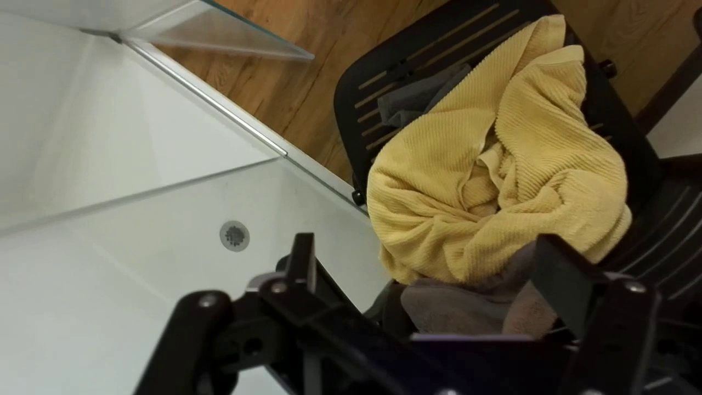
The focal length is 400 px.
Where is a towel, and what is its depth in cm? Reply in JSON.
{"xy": [496, 173], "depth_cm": 65.8}
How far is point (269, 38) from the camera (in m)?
0.958
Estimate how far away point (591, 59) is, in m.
0.646
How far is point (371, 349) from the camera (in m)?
0.083
